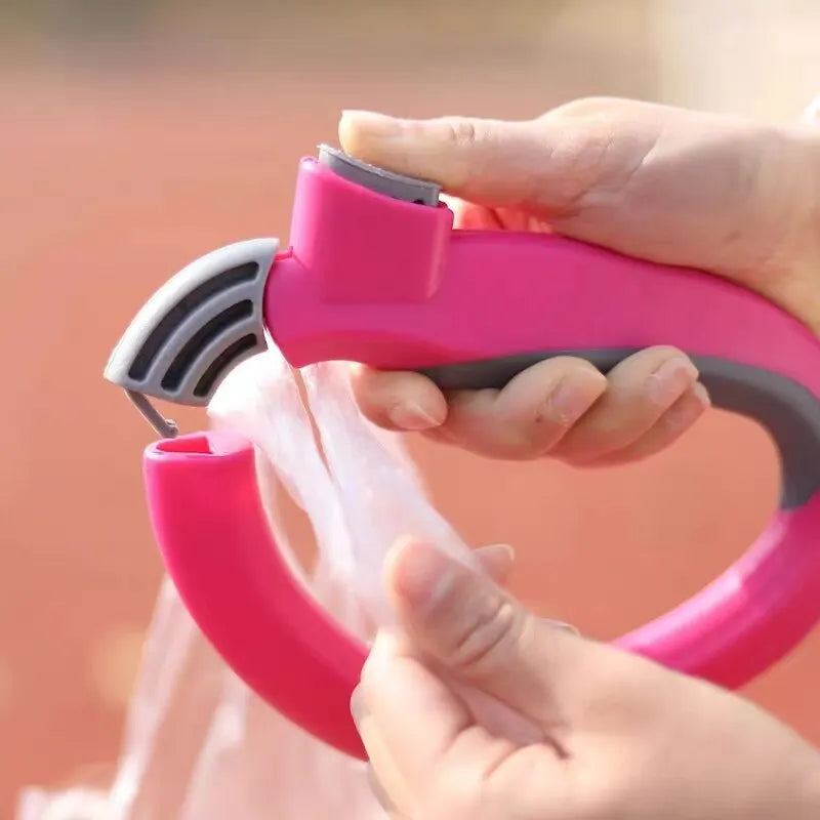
depth reading for the pink curved grip seen at column 248, row 585 = 35.5 centimeters.
